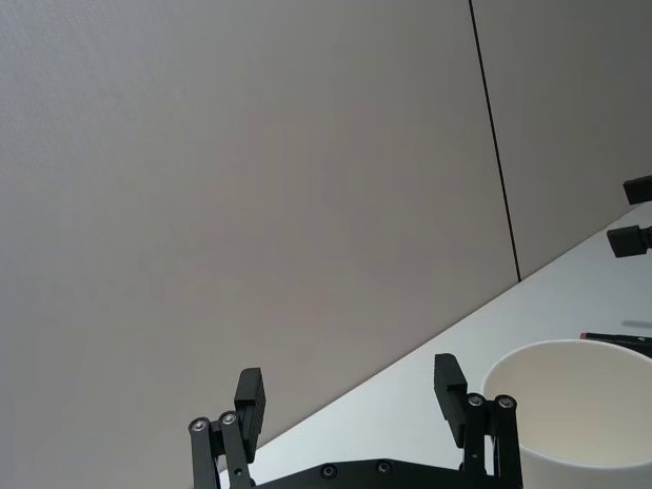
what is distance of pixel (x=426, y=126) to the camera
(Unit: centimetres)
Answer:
Approximately 44.0 cm.
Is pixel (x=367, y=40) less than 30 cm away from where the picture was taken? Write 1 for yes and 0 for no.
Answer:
0
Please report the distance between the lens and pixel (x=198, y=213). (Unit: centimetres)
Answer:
Approximately 35.5 cm.
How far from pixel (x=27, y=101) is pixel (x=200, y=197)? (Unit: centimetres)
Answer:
Approximately 13.4 cm.
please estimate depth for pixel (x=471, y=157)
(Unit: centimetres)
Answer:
Approximately 47.7 cm.
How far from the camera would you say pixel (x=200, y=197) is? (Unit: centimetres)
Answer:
Approximately 35.3 cm.
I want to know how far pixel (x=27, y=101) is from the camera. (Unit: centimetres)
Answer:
Approximately 28.8 cm.
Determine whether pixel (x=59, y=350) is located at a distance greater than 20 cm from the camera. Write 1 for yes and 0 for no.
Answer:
1
